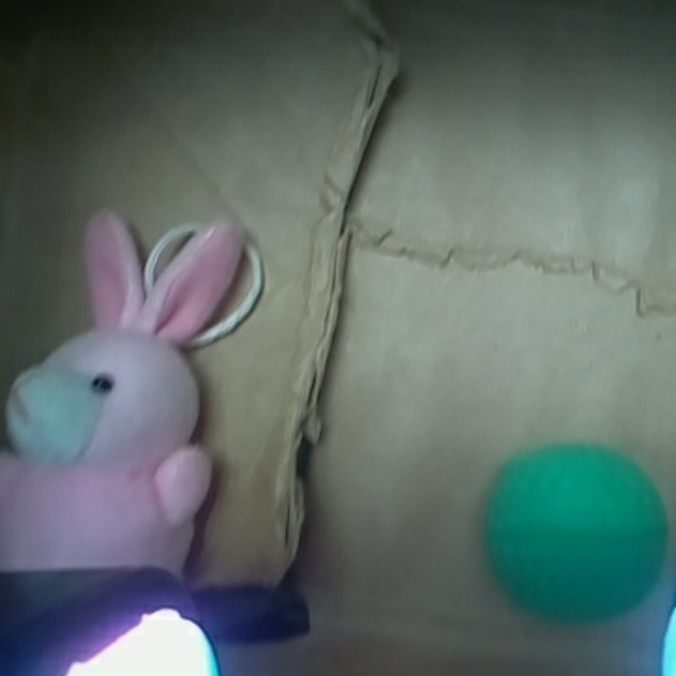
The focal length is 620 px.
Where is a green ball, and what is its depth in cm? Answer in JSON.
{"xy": [577, 516], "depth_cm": 12.0}
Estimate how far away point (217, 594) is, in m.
0.140
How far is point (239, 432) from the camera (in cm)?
14.7
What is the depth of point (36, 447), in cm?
11.1
